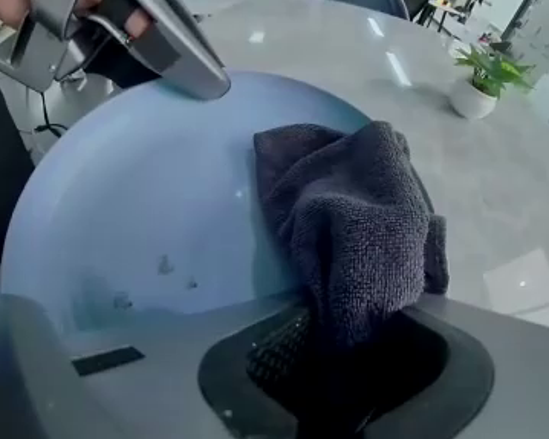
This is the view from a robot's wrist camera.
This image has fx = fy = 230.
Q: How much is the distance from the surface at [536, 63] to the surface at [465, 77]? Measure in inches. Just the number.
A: 133.6
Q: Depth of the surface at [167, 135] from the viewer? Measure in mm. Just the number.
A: 165
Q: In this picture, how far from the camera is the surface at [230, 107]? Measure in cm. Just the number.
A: 16.7
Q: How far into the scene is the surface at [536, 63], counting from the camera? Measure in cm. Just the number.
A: 110.5
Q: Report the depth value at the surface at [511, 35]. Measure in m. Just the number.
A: 1.611
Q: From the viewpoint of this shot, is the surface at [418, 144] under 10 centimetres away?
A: Nope
